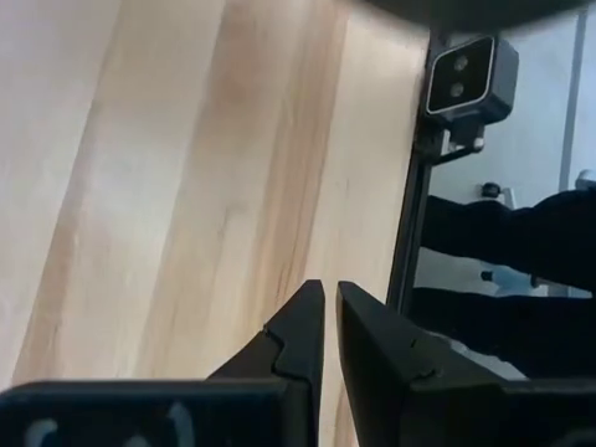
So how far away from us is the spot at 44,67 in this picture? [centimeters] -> Estimated at 16.9 cm.
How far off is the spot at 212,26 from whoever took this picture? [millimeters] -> Maybe 206 mm.
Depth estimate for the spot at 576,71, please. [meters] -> That's 1.676 m.
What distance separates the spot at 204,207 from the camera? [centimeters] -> It's about 20.2 cm away.
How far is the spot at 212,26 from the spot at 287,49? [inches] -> Roughly 1.7 in in a straight line.
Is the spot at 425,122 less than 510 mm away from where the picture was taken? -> Yes
